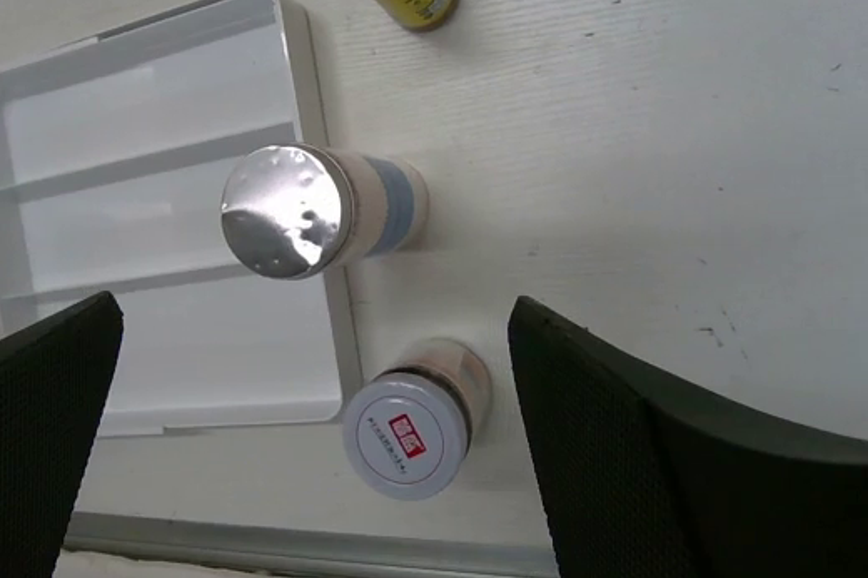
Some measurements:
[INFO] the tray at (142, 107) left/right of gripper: left
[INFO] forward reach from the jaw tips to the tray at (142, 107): 28.0 cm
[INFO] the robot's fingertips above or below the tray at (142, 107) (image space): below
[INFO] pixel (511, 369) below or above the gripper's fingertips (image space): below
